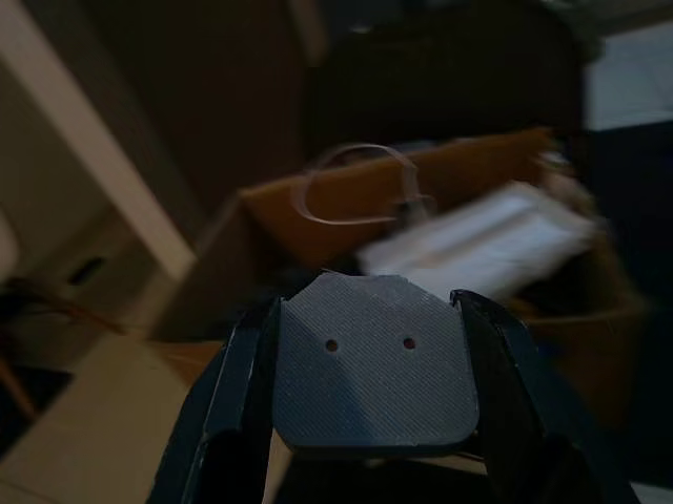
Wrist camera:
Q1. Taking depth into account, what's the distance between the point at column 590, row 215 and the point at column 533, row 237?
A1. 5.1 centimetres.

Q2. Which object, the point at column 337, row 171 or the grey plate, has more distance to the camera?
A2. The point at column 337, row 171.

